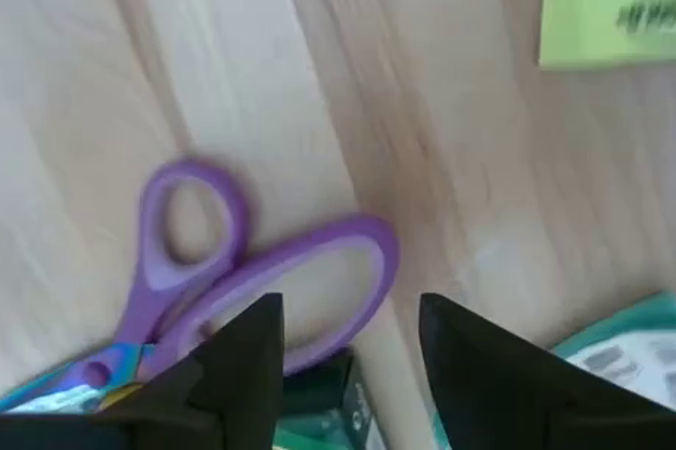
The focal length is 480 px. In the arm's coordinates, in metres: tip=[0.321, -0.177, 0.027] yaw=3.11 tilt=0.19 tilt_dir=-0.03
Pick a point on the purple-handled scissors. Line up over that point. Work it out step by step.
Purple-handled scissors: at (221, 283)
Spot straight below the gripper: (365, 264)
Offset right in the image ≈ -0.042 m
Offset up in the image ≈ -0.007 m
Image right, in the arm's axes = (cos(yaw), sin(yaw)) = (cos(3.11), sin(3.11)) = (-1.000, 0.032)
Image up, in the arm's axes = (-sin(yaw), cos(yaw)) = (-0.032, -1.000)
Move = offset right × image right + offset up × image up = -0.042 × (-1.000, 0.032) + (-0.007) × (-0.032, -1.000) = (0.042, 0.006) m
Target = tip + move = (0.321, -0.177) + (0.042, 0.006) = (0.363, -0.171) m
Length of the move = √(0.042² + 0.006²) = 0.042 m
Lined up to begin with (within 0.02 m)? 0.042 ≥ 0.02, so no
